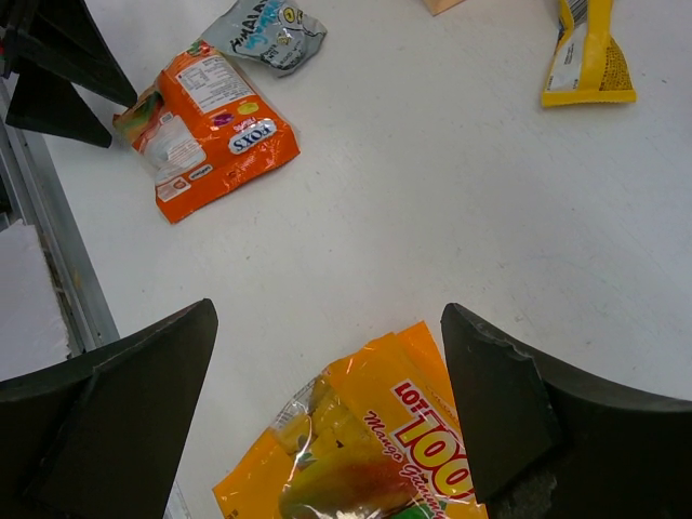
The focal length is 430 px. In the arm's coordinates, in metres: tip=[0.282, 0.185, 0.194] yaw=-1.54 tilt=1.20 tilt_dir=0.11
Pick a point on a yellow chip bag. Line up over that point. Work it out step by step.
Yellow chip bag: at (589, 72)
Where the gripper would land: (373, 350)
Error right in the picture ≈ 0.161 m
Error up in the picture ≈ 0.206 m
Picture right, in the arm's axes = (cos(yaw), sin(yaw)) = (cos(-1.54), sin(-1.54)) = (0.031, -1.000)
Picture up, in the arm's axes = (-sin(yaw), cos(yaw)) = (1.000, 0.031)
Move = error right · picture right + error up · picture up = 0.161 · (0.031, -1.000) + 0.206 · (1.000, 0.031) = (0.211, -0.155) m
Target = tip + move = (0.282, 0.185) + (0.211, -0.155) = (0.493, 0.030) m
Distance to move = √(0.211² + (-0.155)²) = 0.262 m
Lined up before the move (within 0.02 m)? 0.262 ≥ 0.02, so no
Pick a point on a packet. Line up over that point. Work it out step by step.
Packet: at (210, 135)
Where the gripper would land: (373, 350)
Error right in the picture ≈ -0.141 m
Error up in the picture ≈ 0.183 m
Picture right, in the arm's axes = (cos(yaw), sin(yaw)) = (cos(-1.54), sin(-1.54)) = (0.031, -1.000)
Picture up, in the arm's axes = (-sin(yaw), cos(yaw)) = (1.000, 0.031)
Move = error right · picture right + error up · picture up = -0.141 · (0.031, -1.000) + 0.183 · (1.000, 0.031) = (0.179, 0.147) m
Target = tip + move = (0.282, 0.185) + (0.179, 0.147) = (0.461, 0.332) m
Distance to move = √(0.179² + 0.147²) = 0.232 m
Lined up before the move (within 0.02 m)? 0.232 ≥ 0.02, so no
